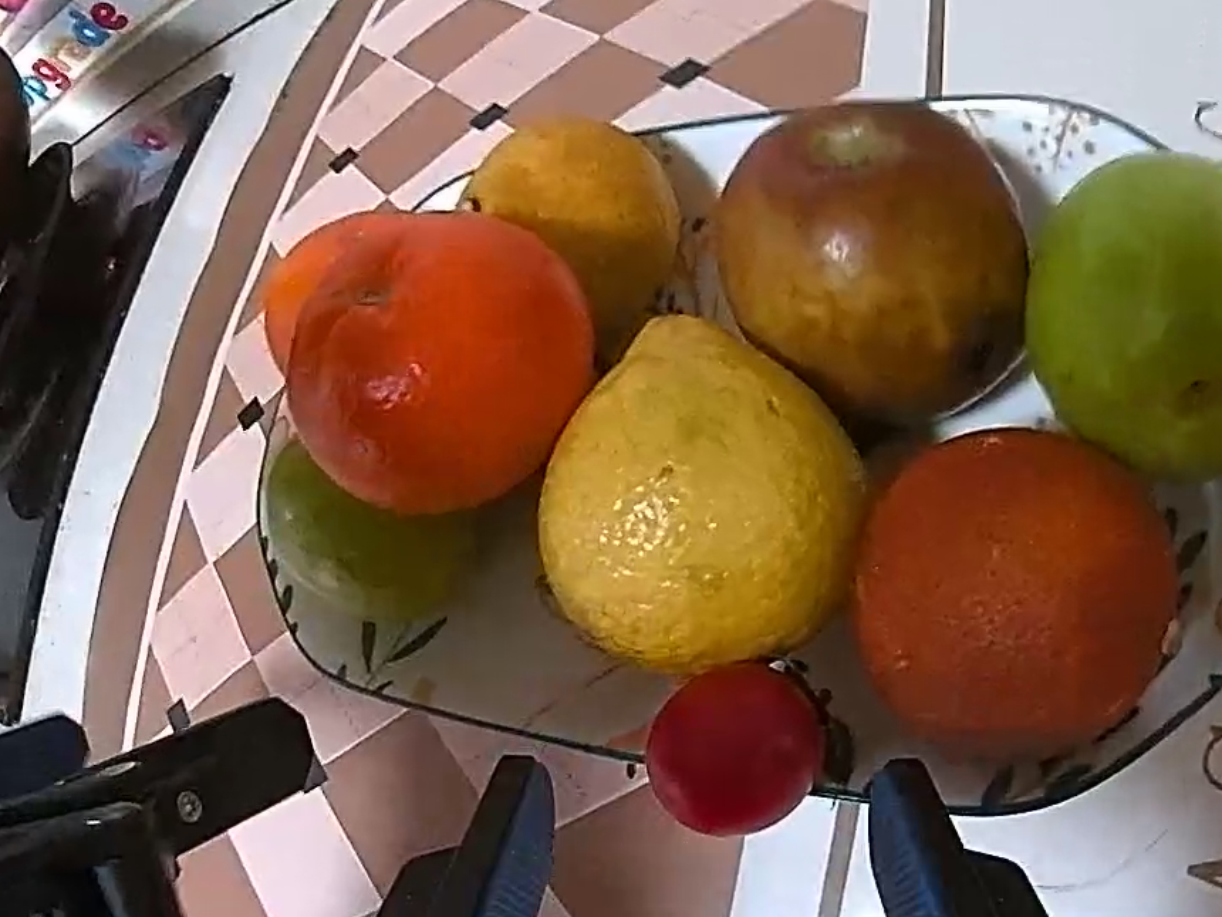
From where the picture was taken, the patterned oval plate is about twenty-one centimetres away.
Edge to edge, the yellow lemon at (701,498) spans six centimetres.
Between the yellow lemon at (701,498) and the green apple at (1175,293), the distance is eight centimetres.
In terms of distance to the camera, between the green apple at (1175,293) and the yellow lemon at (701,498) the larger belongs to the yellow lemon.
